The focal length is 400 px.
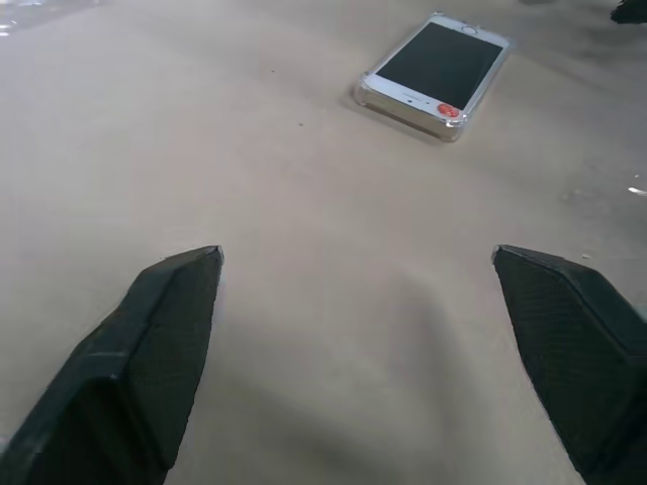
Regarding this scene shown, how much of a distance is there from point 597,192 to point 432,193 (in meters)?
0.083

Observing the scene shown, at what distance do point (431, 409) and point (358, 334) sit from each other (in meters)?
0.028

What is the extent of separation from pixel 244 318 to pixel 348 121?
0.378 ft

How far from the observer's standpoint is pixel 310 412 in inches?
3.92

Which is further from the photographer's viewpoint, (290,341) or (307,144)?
(307,144)

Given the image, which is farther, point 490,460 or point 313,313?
point 313,313

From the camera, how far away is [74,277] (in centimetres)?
10.9

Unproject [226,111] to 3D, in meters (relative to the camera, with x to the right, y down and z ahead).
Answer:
(-0.044, -0.060, 0.179)

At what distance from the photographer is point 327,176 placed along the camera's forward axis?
0.161 metres

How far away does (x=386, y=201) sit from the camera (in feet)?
0.511

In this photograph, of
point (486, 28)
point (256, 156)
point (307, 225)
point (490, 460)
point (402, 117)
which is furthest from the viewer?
point (486, 28)

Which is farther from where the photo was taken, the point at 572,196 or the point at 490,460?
the point at 572,196

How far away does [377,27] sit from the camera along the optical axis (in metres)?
0.260

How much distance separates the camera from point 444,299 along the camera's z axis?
12.8 cm

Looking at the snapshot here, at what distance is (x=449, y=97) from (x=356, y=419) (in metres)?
0.170

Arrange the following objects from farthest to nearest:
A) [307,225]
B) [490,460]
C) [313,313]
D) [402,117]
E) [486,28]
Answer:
[486,28]
[402,117]
[307,225]
[313,313]
[490,460]

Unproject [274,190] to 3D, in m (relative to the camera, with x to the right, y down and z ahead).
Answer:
(-0.019, -0.020, 0.152)

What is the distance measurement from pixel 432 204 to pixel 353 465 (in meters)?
0.101

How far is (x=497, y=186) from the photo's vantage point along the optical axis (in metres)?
0.173

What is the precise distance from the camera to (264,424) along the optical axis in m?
0.093

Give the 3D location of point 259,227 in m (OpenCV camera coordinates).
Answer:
(-0.022, -0.005, 0.137)

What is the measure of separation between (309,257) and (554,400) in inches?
3.17

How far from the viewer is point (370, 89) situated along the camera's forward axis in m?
0.198
